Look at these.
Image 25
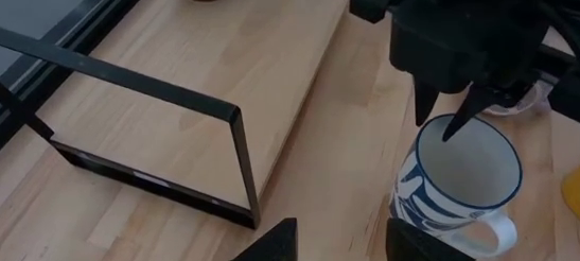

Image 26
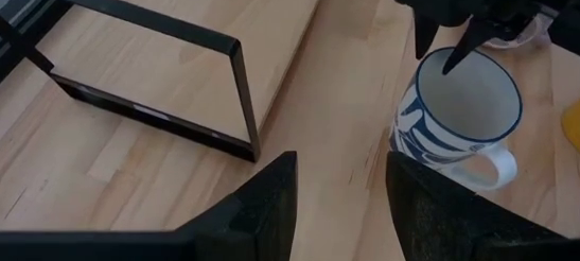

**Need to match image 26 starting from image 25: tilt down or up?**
Down.

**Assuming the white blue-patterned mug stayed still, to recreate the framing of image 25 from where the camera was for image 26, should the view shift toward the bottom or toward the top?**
Toward the top.

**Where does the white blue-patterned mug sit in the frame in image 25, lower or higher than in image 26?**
Lower.

